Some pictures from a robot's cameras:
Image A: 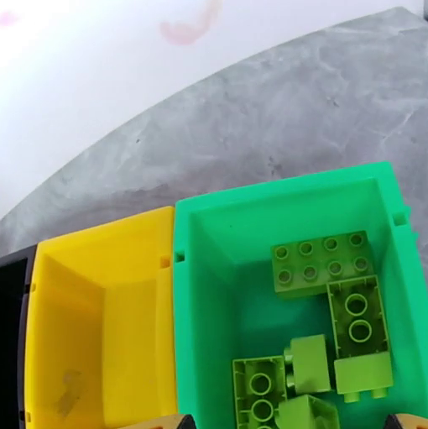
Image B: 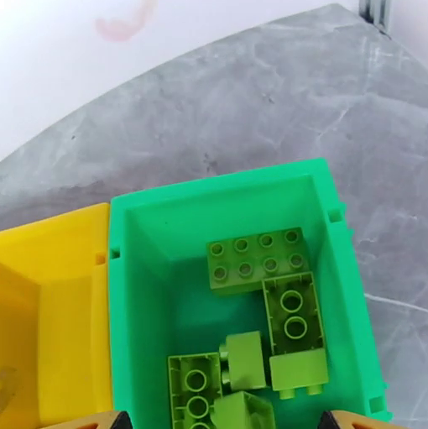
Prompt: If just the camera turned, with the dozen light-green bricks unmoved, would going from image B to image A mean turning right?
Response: no

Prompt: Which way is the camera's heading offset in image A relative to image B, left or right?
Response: left

